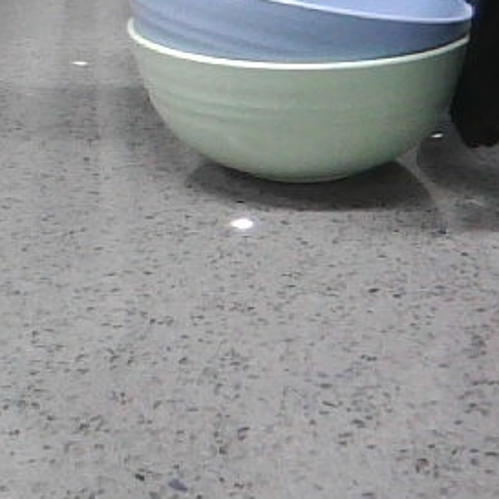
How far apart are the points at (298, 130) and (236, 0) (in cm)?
4.8
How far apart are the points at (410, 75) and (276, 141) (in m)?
0.050
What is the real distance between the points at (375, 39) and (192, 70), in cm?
6.2
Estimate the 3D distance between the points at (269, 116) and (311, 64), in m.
0.023
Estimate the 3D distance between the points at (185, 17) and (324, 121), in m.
0.057
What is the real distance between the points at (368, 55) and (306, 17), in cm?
2.5
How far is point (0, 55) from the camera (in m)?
0.766
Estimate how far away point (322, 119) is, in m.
0.300
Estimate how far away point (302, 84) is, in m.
0.292
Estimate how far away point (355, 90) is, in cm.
29.5
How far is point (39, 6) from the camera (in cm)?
75.7
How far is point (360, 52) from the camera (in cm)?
29.1
